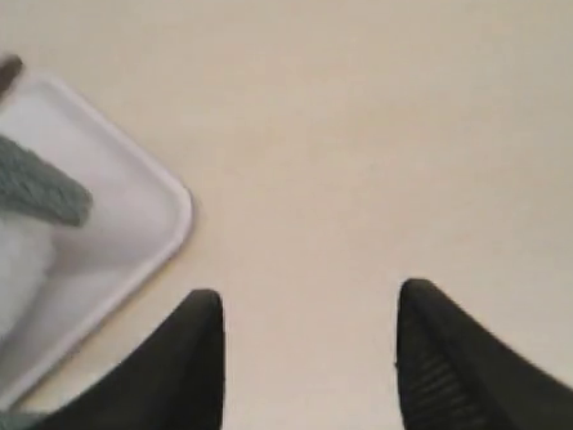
range offset the surface at (x=84, y=152) behind the surface at (x=106, y=403) = 33.9 centimetres
the surface at (x=271, y=282) camera range = 35.0 centimetres
the surface at (x=340, y=381) range from camera = 32.0 centimetres
the surface at (x=547, y=273) range from camera = 32.4 centimetres
